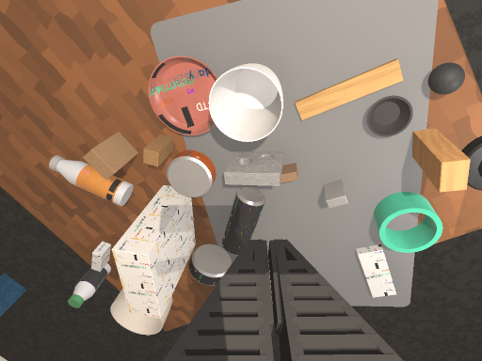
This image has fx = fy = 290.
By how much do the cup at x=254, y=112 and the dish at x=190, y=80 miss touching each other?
1.2 cm

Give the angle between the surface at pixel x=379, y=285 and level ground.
0 deg

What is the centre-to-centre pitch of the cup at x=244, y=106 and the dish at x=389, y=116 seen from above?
19.8 cm

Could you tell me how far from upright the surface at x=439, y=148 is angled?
0 deg

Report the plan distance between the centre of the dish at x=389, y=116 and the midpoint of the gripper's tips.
15.3 cm

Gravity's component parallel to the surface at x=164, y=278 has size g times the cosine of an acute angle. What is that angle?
0 deg

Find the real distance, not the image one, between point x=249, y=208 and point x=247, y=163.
7.9 cm

